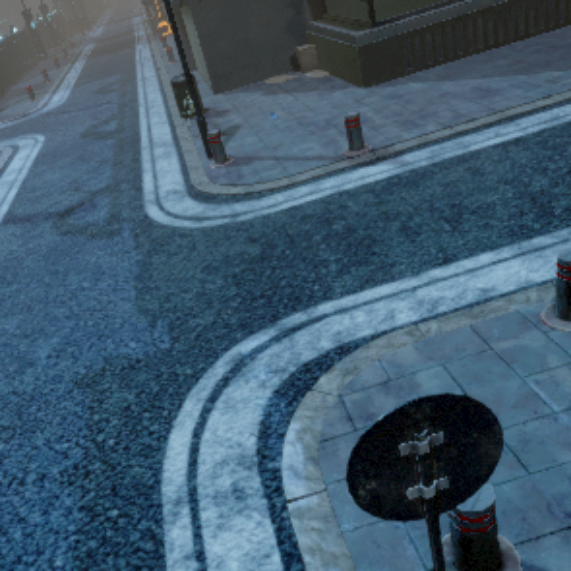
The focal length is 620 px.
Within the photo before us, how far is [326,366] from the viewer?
17.4 feet

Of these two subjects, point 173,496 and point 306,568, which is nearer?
point 306,568

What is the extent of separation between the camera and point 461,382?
4.65 metres

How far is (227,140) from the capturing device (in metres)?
12.3

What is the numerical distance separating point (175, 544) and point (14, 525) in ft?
4.50

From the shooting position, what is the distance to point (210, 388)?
17.6 ft

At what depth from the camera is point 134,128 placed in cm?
1564

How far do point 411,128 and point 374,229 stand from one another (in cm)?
346

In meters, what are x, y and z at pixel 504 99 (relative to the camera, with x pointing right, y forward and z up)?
(3.43, 10.38, 2.90)

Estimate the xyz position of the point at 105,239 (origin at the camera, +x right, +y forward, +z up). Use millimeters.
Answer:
(-2731, 9240, 664)

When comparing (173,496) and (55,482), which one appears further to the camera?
(55,482)

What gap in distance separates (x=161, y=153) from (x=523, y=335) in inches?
375

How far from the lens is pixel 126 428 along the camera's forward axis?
5.09 meters

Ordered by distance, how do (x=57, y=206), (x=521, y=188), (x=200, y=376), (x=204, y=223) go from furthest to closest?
1. (x=57, y=206)
2. (x=204, y=223)
3. (x=521, y=188)
4. (x=200, y=376)

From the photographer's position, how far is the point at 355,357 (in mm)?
5248

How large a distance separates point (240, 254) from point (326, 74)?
29.9ft

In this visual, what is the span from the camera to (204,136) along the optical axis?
36.8 ft

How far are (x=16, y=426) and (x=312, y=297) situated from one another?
10.2ft

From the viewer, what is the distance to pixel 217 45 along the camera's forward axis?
52.8 ft

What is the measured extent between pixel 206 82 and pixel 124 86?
207 inches

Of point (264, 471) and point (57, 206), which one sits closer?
point (264, 471)

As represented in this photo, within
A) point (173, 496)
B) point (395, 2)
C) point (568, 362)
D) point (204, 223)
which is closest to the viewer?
point (173, 496)

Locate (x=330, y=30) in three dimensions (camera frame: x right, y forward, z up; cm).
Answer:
(94, 1461, 569)
